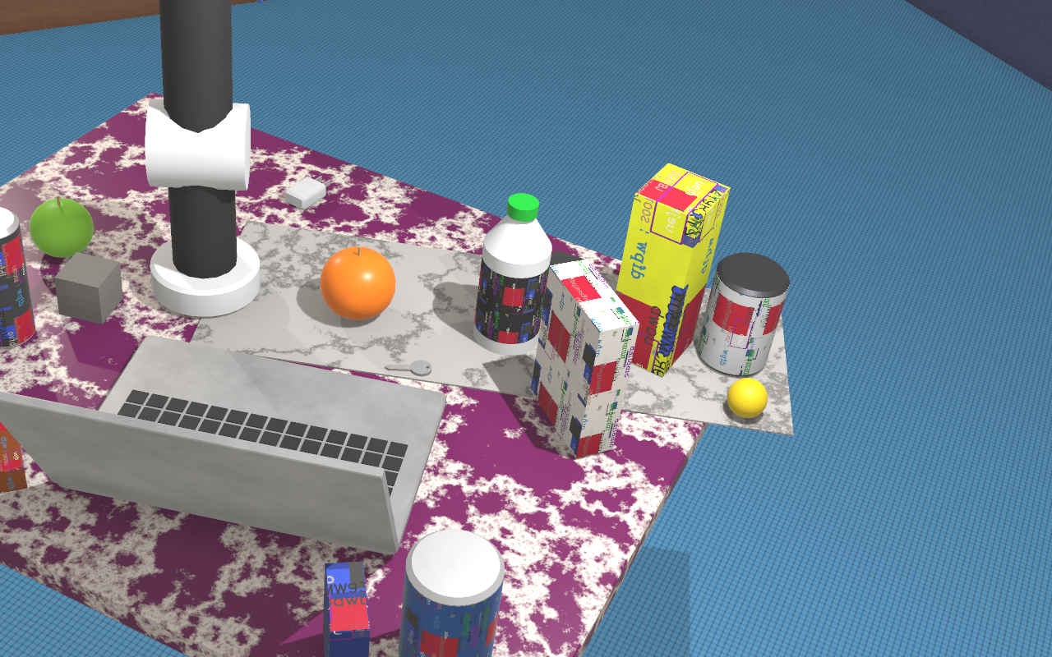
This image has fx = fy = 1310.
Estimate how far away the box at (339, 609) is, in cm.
97.5
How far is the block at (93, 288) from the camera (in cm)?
129.1
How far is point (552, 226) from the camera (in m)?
3.008
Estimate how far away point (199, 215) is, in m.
1.275
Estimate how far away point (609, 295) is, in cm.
117.7
